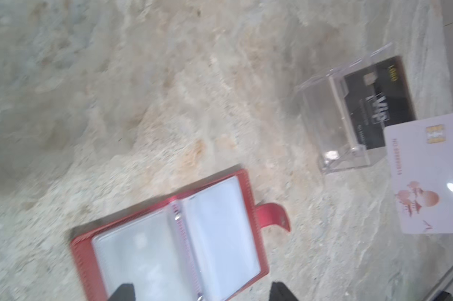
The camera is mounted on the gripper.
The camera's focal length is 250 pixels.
**Question:** If someone looked at this image through the back of the sheet, on which side of the pink VIP card at (442, 150) would they see the red wallet, right or left?
**Answer:** Right.

**Question:** Because of the pink VIP card at (442, 150), which side of the frame is the safe lane, right or left?
**Answer:** Left.

